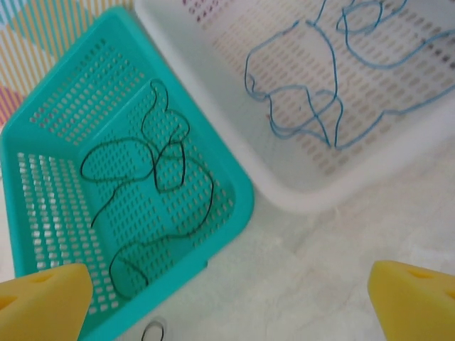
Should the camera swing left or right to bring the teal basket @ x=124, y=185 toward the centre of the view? left
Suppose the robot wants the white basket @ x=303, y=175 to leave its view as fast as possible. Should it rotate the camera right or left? left
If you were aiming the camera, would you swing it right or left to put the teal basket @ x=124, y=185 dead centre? left
